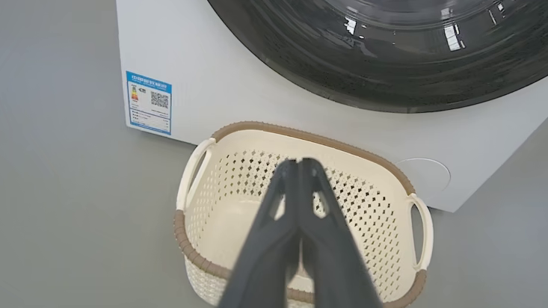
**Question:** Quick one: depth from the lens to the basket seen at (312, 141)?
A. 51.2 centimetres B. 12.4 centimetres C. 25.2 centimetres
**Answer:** A

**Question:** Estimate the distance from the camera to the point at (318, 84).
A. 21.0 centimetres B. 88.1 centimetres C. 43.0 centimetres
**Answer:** C

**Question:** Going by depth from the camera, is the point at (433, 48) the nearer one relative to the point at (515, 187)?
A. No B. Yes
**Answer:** B

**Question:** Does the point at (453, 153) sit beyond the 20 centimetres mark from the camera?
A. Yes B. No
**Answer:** A

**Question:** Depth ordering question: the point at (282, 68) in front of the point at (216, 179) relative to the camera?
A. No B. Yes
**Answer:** B

